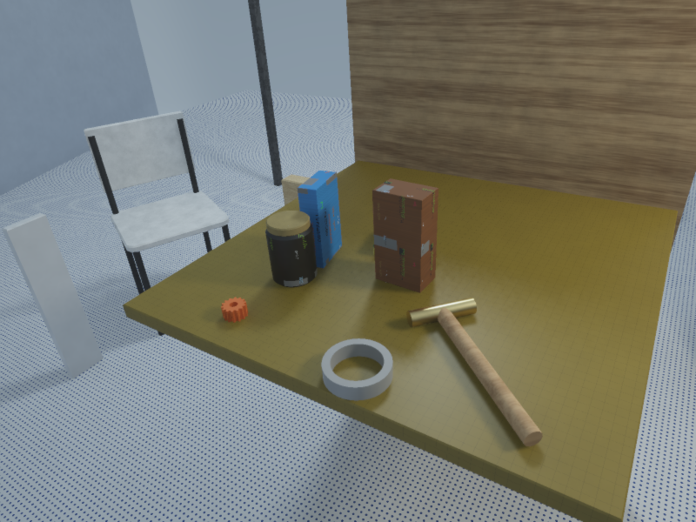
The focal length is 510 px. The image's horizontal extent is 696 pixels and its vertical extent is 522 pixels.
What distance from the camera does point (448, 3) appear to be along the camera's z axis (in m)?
1.15

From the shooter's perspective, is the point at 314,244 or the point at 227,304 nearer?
the point at 227,304

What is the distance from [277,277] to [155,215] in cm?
156.7

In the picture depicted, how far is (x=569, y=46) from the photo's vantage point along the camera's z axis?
1063mm

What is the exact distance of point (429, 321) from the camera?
31.45 inches

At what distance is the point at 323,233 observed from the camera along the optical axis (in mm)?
949

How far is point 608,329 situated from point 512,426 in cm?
27.4

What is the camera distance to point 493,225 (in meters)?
1.09

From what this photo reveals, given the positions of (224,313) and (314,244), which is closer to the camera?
(224,313)

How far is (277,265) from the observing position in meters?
0.90

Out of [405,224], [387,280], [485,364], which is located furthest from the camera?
[387,280]

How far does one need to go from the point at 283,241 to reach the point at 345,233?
0.823 feet

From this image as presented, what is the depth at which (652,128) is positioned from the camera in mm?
1052

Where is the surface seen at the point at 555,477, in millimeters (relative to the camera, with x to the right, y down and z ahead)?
(231, 241, 564)

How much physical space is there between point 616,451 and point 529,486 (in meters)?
0.12

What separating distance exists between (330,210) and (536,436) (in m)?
0.54

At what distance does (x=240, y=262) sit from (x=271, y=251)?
0.15 metres

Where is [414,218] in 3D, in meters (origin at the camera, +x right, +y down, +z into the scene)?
(0.108, -0.068, 0.819)

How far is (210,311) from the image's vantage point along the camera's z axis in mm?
877

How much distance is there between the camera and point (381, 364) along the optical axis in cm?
73.3

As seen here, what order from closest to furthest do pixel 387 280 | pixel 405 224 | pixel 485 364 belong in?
pixel 485 364, pixel 405 224, pixel 387 280

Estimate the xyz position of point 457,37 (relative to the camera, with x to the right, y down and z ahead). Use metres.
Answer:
(0.254, -0.520, 1.178)
